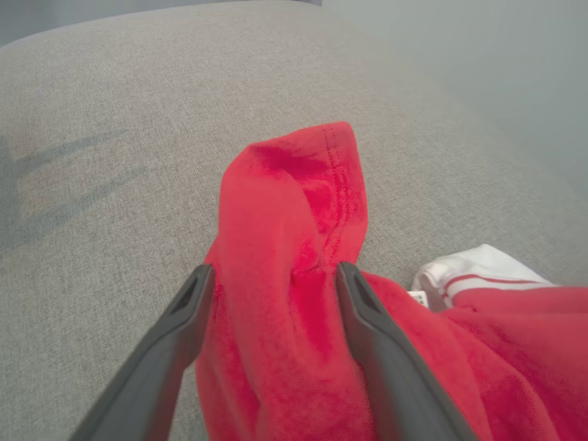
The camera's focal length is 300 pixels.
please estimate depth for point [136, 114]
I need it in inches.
Roughly 9.9 in
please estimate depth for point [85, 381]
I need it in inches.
Roughly 5.2 in
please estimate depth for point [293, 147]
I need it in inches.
Roughly 6.9 in
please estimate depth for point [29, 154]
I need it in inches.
Roughly 8.7 in
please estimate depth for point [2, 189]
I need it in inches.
Roughly 7.9 in
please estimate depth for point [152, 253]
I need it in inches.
Roughly 6.8 in
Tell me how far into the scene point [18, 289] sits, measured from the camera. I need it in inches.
Roughly 6.2 in
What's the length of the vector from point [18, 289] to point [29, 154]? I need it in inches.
Roughly 4.7 in
